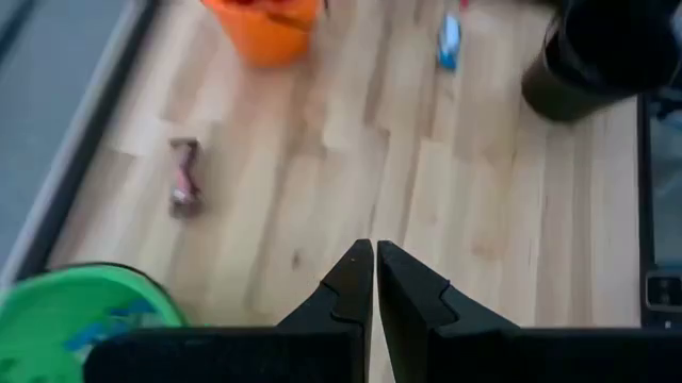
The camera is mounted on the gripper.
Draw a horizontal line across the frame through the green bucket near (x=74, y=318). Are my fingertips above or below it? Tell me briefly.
The fingertips appear above the green bucket near (x=74, y=318) in the frame.
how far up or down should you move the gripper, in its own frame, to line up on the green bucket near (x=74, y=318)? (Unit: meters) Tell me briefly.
The gripper should go 0.167 meters down.
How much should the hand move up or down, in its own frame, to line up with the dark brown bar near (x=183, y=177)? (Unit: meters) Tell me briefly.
Move 0.065 meters down.
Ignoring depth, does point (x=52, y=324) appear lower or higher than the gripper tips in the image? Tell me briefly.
In the image, point (x=52, y=324) appears lower than the gripper tips.
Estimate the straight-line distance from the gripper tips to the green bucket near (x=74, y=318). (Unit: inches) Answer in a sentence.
The distance separating the green bucket near (x=74, y=318) from the fingertips is 14.1 inches.
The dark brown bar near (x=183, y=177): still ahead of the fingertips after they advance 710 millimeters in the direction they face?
nope
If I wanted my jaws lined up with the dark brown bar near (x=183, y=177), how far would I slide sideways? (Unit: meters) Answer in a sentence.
The left/right displacement of the dark brown bar near (x=183, y=177) relative to the tool tip is 0.203 meters left.
